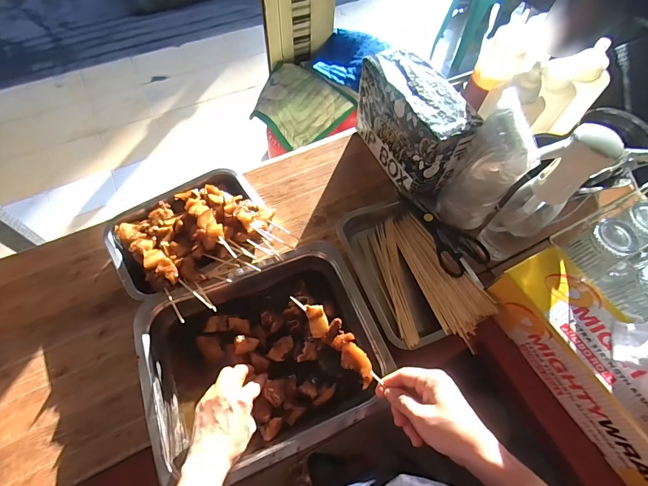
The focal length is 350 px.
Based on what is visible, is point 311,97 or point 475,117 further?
point 311,97

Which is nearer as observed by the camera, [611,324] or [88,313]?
[611,324]

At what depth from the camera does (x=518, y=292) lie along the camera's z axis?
1.687 ft

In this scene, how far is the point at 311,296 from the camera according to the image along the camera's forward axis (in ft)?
1.950

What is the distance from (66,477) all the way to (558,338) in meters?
0.692

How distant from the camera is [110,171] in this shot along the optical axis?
2019mm

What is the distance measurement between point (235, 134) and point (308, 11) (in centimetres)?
89.0

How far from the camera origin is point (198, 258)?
57.0cm

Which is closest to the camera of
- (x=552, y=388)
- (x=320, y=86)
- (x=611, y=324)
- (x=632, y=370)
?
(x=632, y=370)

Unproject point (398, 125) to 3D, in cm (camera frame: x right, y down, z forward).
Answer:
(13.7, -21.8, 64.7)

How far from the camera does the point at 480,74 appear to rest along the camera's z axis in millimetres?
686

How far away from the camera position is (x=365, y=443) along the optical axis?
47.28 inches

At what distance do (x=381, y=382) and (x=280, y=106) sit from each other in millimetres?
1125

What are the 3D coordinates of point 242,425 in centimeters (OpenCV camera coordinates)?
(-10.1, 22.4, 43.1)

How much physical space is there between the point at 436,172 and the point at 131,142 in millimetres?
2106

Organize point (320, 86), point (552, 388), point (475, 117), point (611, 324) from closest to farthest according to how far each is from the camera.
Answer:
point (611, 324) < point (552, 388) < point (475, 117) < point (320, 86)

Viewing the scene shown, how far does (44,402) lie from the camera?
513mm

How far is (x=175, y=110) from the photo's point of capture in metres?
2.284

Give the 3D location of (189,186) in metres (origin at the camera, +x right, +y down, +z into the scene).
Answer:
(-0.259, -0.108, 0.673)

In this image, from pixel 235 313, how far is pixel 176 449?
0.648 feet

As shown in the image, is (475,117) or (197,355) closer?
(197,355)

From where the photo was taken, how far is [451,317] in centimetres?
55.0

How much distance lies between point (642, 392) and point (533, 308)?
149 mm
